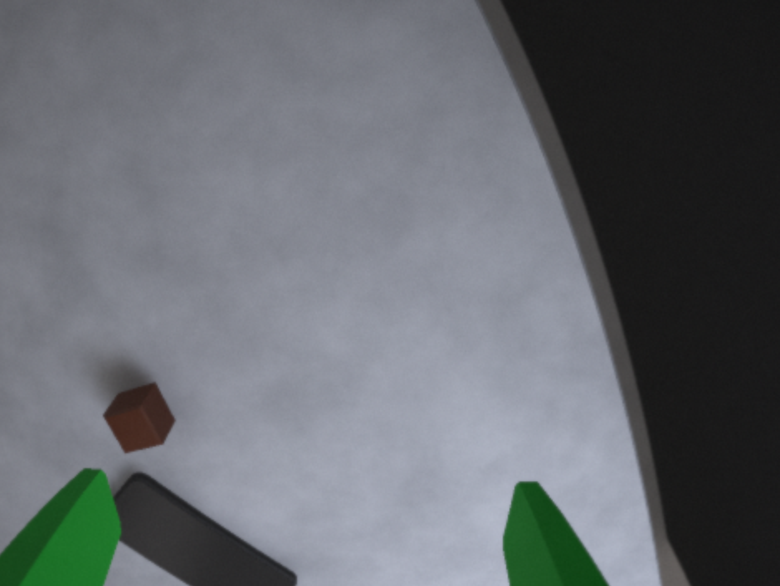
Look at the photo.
Depth aside, aligning with the phone at <198, 548> needs a move of 10.2 centimetres to the left and 20.6 centimetres down.
The left/right gap between the gripper fingers and the block at <140, 419> measures 11.1 centimetres to the left.
My fingers reach point <224, 548> once I move 8.2 centimetres to the left, 20.4 centimetres down and 18.3 centimetres forward.
Distance from the claw tips to point <289, 558> is estimated at 29.4 centimetres.
The fingertips would draw even with the phone at <198, 548> after a forward move of 18.4 centimetres.
The block at <140, 419> sits 30.1 centimetres from the camera.
